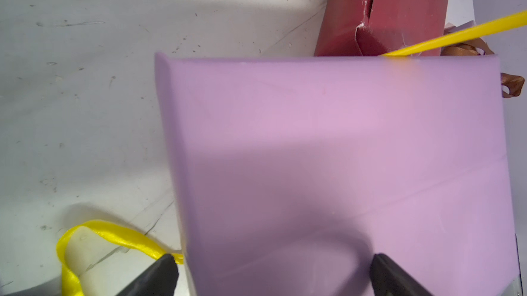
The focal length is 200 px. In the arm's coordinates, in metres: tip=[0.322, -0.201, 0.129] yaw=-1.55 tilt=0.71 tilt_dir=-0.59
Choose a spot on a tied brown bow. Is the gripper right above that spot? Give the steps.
Tied brown bow: pixel (467, 48)
Going straight down, the gripper lands at: (276, 265)
Offset right in the picture ≈ 0.304 m
Offset up in the picture ≈ 0.198 m
Picture right, in the arm's axes = (cos(yaw), sin(yaw)) = (cos(-1.55), sin(-1.55)) = (0.021, -1.000)
Picture up, in the arm's axes = (-sin(yaw), cos(yaw)) = (1.000, 0.021)
Move = offset right × picture right + offset up × picture up = 0.304 × (0.021, -1.000) + 0.198 × (1.000, 0.021) = (0.204, -0.300) m
Target = tip + move = (0.322, -0.201) + (0.204, -0.300) = (0.526, -0.501) m
Length of the move = √(0.204² + (-0.300)²) = 0.363 m
Lined up (within 0.02 m)? 0.363 ≥ 0.02, so no
